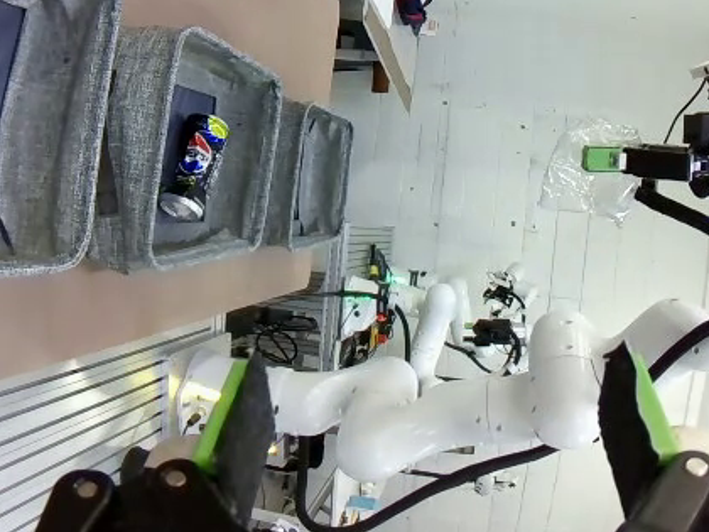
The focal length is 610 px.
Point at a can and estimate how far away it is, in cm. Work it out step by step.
Location: (183, 200)
Endpoints: (177, 218), (210, 115)
Span in the image = sqrt((210 - 177)^2 + (218 - 115)^2) = 108 px
Physical span: about 12.0 cm
Depth = focal length * physical span / span in the image = 610 * 12.0 / 108 = 67.8 cm
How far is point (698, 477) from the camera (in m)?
0.090
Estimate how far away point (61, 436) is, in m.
0.666
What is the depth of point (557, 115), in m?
3.553
